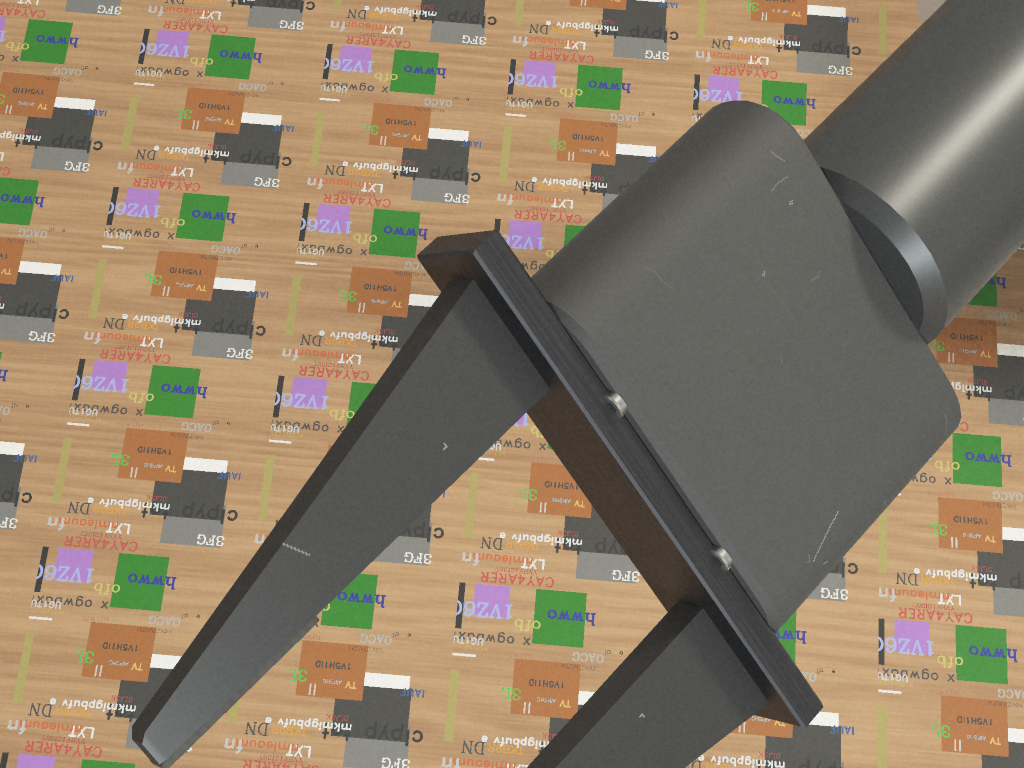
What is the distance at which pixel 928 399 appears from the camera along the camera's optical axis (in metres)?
0.346

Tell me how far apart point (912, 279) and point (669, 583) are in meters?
0.068

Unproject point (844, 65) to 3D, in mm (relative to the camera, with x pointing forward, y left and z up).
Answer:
(1661, -287, 275)

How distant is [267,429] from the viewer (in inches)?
59.18

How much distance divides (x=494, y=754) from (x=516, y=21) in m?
0.646

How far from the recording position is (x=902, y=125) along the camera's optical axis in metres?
0.341

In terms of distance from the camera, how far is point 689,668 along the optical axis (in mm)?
329

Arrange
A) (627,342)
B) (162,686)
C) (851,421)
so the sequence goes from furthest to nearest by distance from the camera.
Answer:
(851,421) → (627,342) → (162,686)

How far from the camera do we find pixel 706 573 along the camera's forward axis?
1.062 ft

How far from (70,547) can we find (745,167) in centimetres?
120.4

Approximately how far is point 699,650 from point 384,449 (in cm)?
7.0

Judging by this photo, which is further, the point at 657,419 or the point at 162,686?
the point at 657,419

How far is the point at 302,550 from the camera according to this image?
29.2cm

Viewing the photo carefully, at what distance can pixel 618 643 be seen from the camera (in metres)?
1.437

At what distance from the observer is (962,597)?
145.9 cm

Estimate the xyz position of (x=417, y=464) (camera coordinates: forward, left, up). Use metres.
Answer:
(0.302, 0.015, -0.013)

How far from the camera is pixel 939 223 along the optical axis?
33.5 centimetres

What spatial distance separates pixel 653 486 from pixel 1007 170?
0.291ft

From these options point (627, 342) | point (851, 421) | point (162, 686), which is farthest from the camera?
point (851, 421)

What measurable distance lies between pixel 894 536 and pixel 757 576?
1.183 m

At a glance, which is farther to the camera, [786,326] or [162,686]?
[786,326]

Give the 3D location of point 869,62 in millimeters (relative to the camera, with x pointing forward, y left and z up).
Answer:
(1663, -309, 278)

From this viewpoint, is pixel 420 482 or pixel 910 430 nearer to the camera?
pixel 420 482
